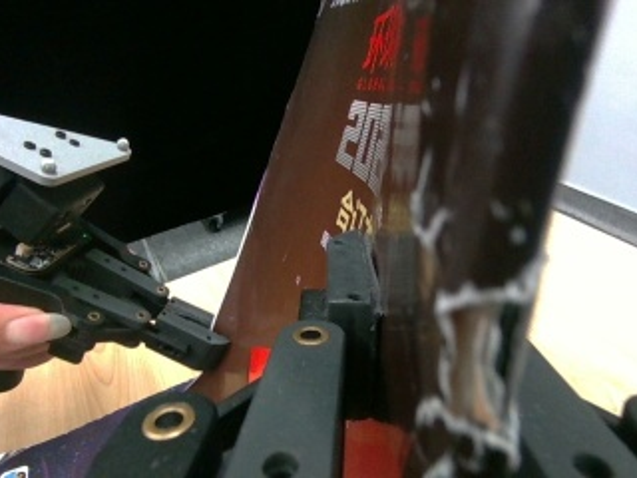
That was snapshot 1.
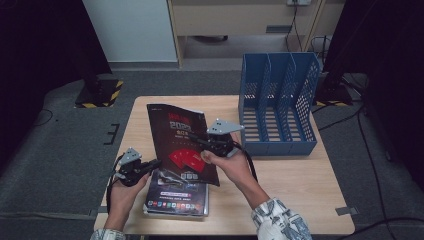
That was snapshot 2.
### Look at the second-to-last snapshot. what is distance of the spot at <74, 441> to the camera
The depth at the spot at <74, 441> is 26.2 centimetres.

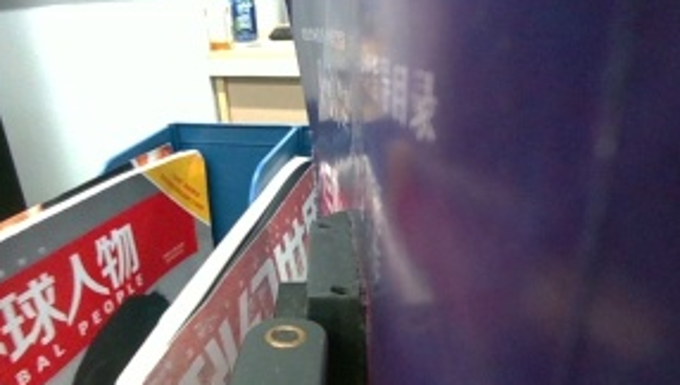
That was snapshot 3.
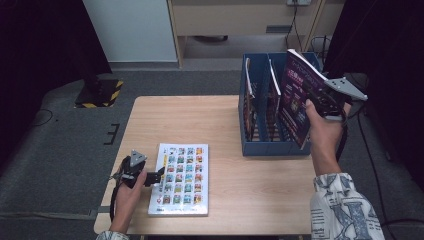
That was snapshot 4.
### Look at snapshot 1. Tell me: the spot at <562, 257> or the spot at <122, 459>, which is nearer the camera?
Checking the spot at <562, 257> against the spot at <122, 459>, the one with less depth is the spot at <122, 459>.

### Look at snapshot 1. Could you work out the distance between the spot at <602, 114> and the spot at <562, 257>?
The real-world distance between the spot at <602, 114> and the spot at <562, 257> is approximately 123.7 centimetres.

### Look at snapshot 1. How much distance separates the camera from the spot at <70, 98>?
From where the picture was taken, the spot at <70, 98> is about 111.3 centimetres away.

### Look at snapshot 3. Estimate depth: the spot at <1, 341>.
The spot at <1, 341> is at a depth of 18.9 centimetres.

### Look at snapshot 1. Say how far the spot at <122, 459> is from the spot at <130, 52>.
The segment joining the spot at <122, 459> and the spot at <130, 52> has a length of 127.0 centimetres.

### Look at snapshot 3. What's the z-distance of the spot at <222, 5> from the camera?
The spot at <222, 5> has a depth from the camera of 147.1 centimetres.

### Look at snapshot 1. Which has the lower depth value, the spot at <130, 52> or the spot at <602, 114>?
In the depth comparison of the spot at <130, 52> and the spot at <602, 114>, the closer one is the spot at <130, 52>.

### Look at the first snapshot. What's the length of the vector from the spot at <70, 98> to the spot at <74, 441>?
The spot at <70, 98> and the spot at <74, 441> are 108.6 centimetres apart.

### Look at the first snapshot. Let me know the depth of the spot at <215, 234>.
From where the picture was taken, the spot at <215, 234> is about 164.9 centimetres away.

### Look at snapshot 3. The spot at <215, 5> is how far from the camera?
The spot at <215, 5> is at a depth of 143.9 centimetres.

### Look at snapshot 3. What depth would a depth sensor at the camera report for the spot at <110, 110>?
The depth of the spot at <110, 110> is 156.0 centimetres.

